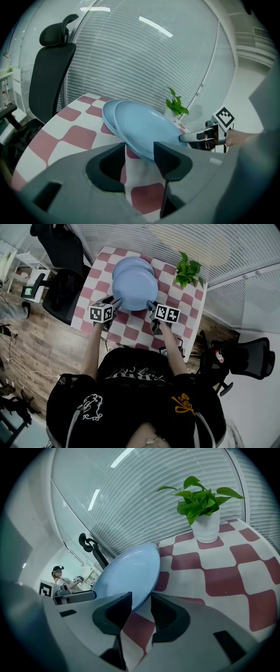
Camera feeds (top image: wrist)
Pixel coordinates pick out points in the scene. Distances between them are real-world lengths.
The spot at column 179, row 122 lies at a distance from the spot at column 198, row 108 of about 41 cm.
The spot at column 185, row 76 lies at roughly 45 cm from the camera.
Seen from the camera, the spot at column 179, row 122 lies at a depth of 58 cm.
